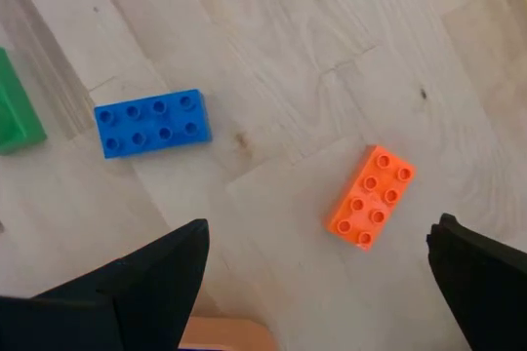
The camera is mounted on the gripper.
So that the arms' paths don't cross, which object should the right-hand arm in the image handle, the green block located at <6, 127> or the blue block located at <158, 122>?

The blue block

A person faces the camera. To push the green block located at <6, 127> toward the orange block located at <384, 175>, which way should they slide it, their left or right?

Left

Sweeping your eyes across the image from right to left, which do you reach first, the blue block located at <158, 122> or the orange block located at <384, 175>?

The orange block

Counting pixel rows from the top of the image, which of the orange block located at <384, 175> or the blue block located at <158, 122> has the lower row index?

The blue block

